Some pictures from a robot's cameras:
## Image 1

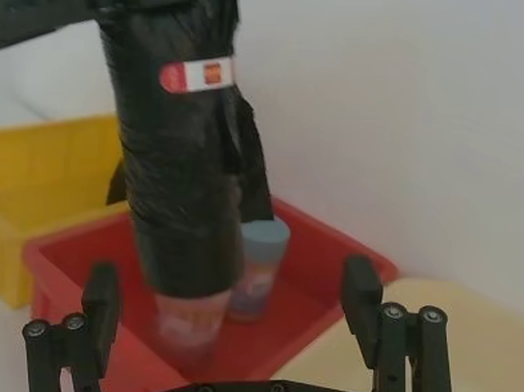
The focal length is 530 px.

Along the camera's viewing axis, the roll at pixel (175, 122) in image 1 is 7.2 inches out.
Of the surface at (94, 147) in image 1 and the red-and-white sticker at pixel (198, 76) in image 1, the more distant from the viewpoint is the surface at (94, 147) in image 1.
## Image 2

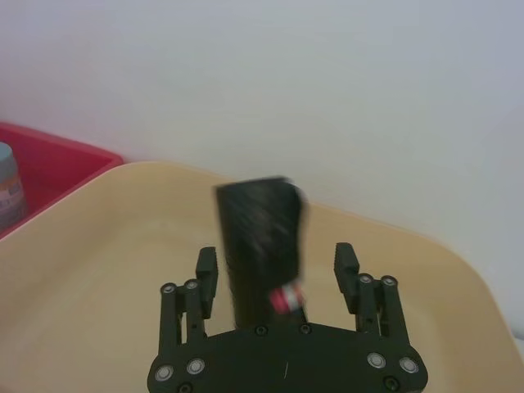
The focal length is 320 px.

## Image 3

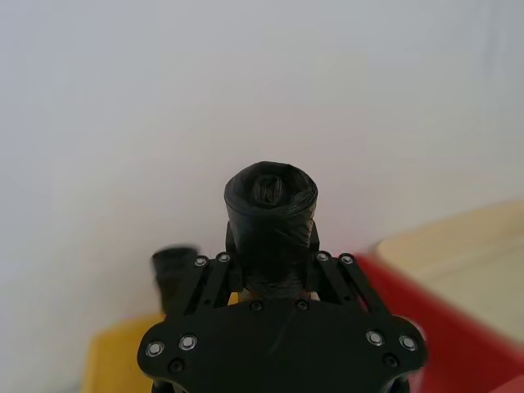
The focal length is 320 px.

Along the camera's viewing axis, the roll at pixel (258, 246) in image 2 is 6.1 inches out.
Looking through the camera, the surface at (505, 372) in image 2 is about 8.5 inches away.
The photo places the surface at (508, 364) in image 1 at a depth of 15.6 inches.
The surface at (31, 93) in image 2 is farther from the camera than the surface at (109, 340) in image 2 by 3.8 inches.
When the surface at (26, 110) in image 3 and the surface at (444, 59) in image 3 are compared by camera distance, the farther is the surface at (444, 59) in image 3.
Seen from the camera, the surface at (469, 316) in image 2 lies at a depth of 10.7 inches.
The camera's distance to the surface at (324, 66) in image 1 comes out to 17.7 inches.
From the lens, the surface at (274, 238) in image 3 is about 5.7 inches away.
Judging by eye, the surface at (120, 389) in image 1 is 11.8 inches from the camera.
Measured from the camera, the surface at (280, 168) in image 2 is 12.5 inches away.
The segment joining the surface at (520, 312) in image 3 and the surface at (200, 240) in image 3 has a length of 17.8 inches.
